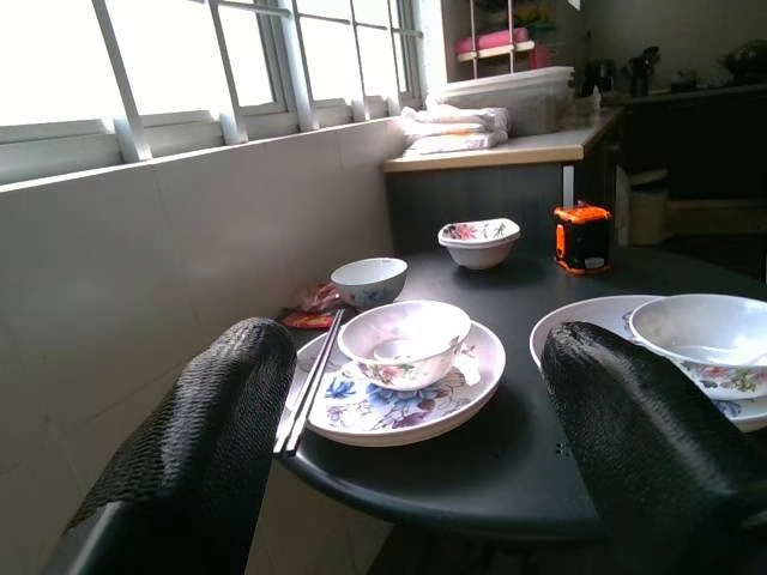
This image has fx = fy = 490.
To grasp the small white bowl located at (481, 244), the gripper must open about 106 millimeters.
